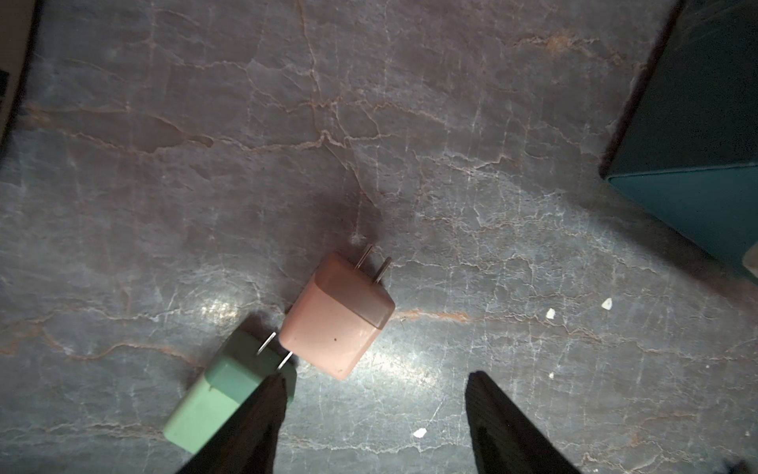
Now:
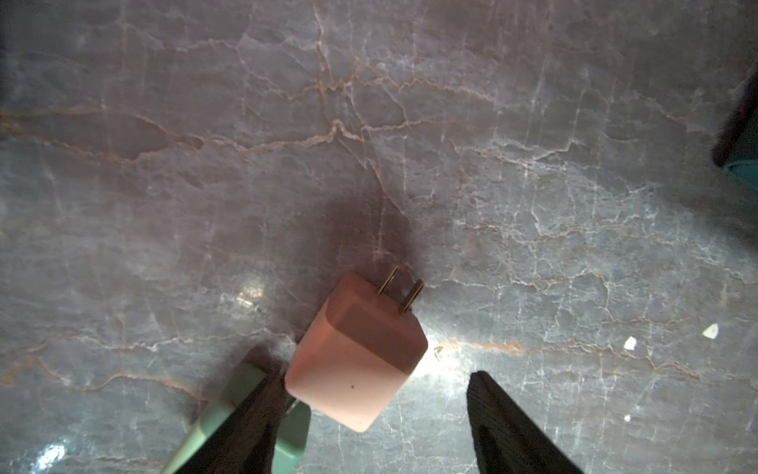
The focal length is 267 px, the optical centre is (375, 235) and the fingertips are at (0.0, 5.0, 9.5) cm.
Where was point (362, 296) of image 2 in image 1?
[344, 266]
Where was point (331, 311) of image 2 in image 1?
[319, 277]
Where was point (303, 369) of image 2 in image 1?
[294, 325]
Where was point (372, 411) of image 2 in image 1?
[350, 360]
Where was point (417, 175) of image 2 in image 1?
[387, 176]
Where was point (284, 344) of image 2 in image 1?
[275, 314]
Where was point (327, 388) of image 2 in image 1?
[314, 341]
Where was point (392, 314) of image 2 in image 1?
[367, 283]
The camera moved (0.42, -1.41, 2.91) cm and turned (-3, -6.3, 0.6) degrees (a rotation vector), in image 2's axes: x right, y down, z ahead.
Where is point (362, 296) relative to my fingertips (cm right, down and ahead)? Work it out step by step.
In image 1: (344, 266)
Lens distortion: small
With the camera's turn undone = (344, 266) rotated by (3, 6.3, -0.6) degrees = (374, 252)
Shift in y = 252 − 296 = -44 px
Pixels from centre = 252 − 235 = 17 px
Depth = (focal length × move down − pixels from centre × move ahead) / shift = (267 × (-1.41) − 17 × 2.91) / (-44) = (-376.47 − 49.47) / (-44) = -425.94 / (-44) = 9.7 cm
Right of the camera = (x − centre x) × depth / focal length = (362 − 375) × 9.7 / 267 = -0.5 cm
Down from the camera = (y − centre y) × depth / focal length = (296 − 235) × 9.7 / 267 = 2.2 cm
Offset = (right, down, depth) − fingertips = (-0.5, 2.2, 9.7) − (0.0, 5.0, 9.5) = (-0.5, -2.8, 0.2) cm
Between the fingers? no
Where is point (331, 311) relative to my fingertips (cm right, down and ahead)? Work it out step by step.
In image 1: (319, 277)
Lens distortion: small
With the camera's turn undone = (319, 277) rotated by (3, 6.3, -0.6) degrees = (350, 263)
Shift in y = 263 − 311 = -48 px
Pixels from centre = 263 − 235 = 28 px
Depth = (focal length × move down − pixels from centre × move ahead) / shift = (267 × (-1.41) − 28 × 2.91) / (-48) = (-376.47 − 81.48) / (-48) = -457.95 / (-48) = 9.5 cm
Right of the camera = (x − centre x) × depth / focal length = (331 − 375) × 9.5 / 267 = -1.6 cm
Down from the camera = (y − centre y) × depth / focal length = (311 − 235) × 9.5 / 267 = 2.7 cm
Offset = (right, down, depth) − fingertips = (-1.6, 2.7, 9.5) − (0.0, 5.0, 9.5) = (-1.6, -2.3, 0.0) cm
Between the fingers? no
